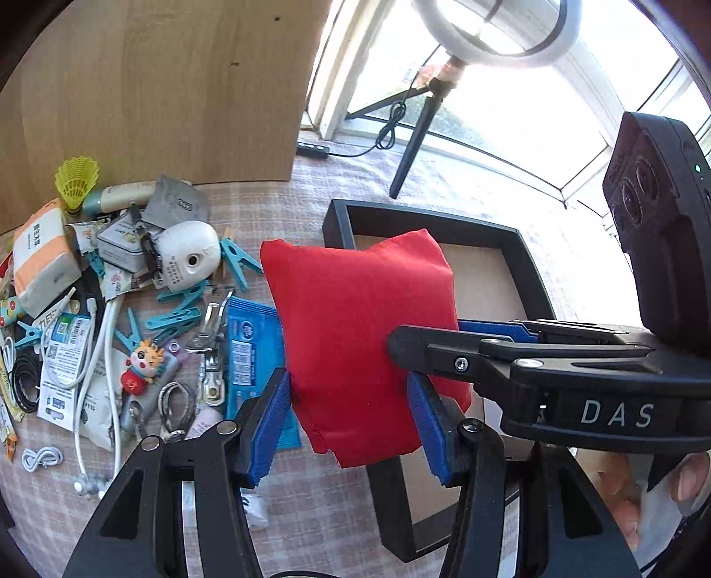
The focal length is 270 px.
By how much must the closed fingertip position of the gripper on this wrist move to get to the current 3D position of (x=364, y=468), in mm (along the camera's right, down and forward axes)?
(12, 109, 73)

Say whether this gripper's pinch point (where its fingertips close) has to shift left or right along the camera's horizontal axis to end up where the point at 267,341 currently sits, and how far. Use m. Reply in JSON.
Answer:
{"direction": "left", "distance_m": 0.064}

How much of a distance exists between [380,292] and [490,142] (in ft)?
2.016

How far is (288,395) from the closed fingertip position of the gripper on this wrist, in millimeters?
37

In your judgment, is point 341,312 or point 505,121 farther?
point 505,121

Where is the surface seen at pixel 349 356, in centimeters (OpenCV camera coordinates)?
(-0.1, 2.1, 10.5)

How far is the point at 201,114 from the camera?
0.626 ft

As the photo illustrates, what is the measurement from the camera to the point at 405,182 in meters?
0.376

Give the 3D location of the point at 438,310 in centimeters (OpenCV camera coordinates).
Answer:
(3.9, 0.4, 11.7)

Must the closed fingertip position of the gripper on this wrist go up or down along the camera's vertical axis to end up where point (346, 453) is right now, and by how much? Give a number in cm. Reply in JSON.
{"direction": "down", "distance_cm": 3.4}

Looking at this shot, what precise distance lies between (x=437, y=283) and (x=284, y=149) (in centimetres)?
24.4

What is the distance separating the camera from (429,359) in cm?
8.7

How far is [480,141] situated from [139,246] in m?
0.648

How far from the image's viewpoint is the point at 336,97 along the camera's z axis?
0.299 metres

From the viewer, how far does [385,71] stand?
1.008ft

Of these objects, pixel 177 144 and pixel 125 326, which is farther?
pixel 177 144

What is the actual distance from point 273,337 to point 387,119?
422 millimetres

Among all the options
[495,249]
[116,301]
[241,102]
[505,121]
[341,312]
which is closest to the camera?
[341,312]

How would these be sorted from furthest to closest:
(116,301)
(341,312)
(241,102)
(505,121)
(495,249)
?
(505,121) > (495,249) > (241,102) > (116,301) > (341,312)

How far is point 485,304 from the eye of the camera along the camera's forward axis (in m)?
0.326

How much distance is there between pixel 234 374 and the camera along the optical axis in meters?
0.174

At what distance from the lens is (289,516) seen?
0.545 ft

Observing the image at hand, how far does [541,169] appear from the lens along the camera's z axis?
0.604 meters

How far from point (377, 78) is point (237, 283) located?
368mm

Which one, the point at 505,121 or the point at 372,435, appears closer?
the point at 372,435

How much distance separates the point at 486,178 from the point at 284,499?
2.081ft

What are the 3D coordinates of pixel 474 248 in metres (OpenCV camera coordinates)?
(0.180, -0.078, 0.367)
